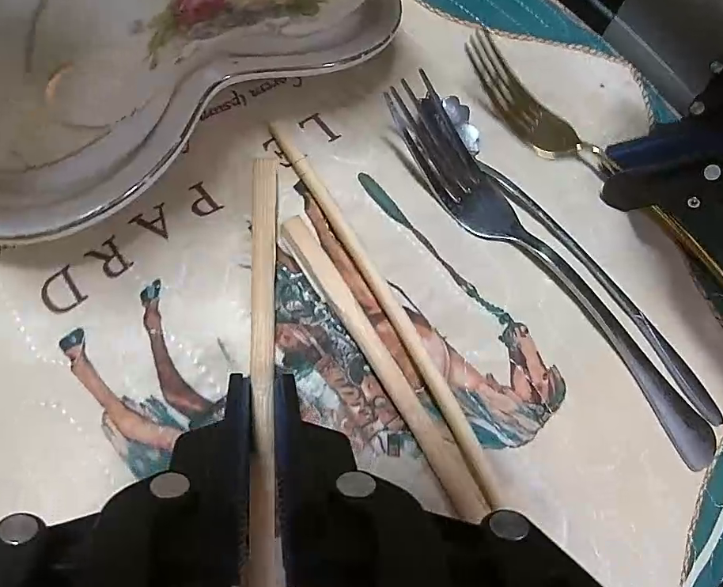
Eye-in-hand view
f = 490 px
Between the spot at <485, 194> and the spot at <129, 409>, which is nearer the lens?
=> the spot at <129, 409>
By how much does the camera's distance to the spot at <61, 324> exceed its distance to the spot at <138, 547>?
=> 5.9 cm
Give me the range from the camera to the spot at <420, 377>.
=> 13.8 cm
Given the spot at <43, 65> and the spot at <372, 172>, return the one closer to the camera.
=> the spot at <43, 65>
